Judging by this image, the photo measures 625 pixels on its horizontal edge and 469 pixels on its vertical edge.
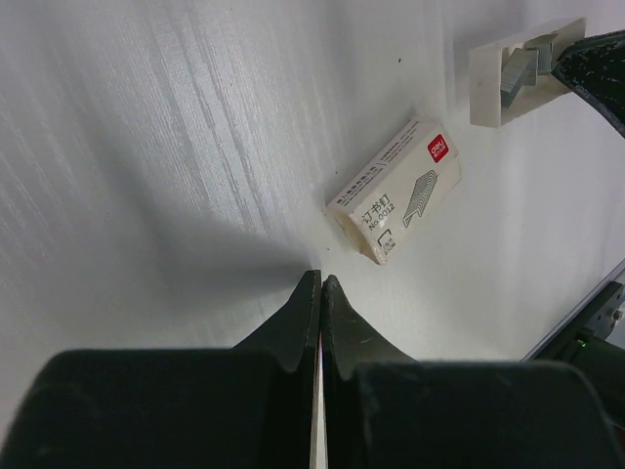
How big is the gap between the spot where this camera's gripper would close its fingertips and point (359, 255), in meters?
0.025

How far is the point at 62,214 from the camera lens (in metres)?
0.096

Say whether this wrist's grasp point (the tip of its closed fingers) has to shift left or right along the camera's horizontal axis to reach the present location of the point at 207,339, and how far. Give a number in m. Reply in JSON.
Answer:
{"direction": "left", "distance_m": 0.040}

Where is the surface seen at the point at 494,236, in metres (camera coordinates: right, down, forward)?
(0.106, 0.001, 0.227)

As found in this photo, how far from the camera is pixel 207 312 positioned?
130mm

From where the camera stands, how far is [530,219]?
247mm

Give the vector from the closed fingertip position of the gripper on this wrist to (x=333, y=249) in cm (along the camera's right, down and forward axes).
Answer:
(0.6, -1.3, 0.5)

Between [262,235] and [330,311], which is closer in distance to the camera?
[330,311]

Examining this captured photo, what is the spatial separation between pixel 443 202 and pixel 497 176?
4.5 cm

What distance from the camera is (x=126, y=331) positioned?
116mm

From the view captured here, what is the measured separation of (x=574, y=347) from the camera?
1.128 feet

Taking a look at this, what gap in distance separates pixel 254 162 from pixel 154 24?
45 millimetres

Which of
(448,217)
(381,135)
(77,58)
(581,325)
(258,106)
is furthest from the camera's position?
(581,325)

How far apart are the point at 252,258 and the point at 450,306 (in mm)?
140

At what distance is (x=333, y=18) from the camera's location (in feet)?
0.400

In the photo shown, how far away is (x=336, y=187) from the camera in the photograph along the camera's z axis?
0.146m

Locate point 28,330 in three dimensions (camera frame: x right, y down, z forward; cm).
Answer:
(-7.7, 2.5, 10.0)

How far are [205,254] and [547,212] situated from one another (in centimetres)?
23.7

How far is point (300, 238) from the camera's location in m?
0.143

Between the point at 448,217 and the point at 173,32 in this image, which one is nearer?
the point at 173,32

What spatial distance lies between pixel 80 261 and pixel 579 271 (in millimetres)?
376

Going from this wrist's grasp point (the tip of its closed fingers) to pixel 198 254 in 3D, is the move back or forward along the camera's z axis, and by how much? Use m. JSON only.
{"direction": "back", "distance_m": 0.028}

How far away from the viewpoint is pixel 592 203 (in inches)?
11.79

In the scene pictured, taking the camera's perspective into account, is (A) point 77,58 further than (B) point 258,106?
No

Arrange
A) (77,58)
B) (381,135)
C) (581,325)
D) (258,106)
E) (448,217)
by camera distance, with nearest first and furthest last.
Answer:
(77,58), (258,106), (381,135), (448,217), (581,325)

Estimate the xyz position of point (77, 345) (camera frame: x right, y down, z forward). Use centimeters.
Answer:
(-6.9, 3.2, 10.9)

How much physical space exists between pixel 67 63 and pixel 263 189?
0.201 feet
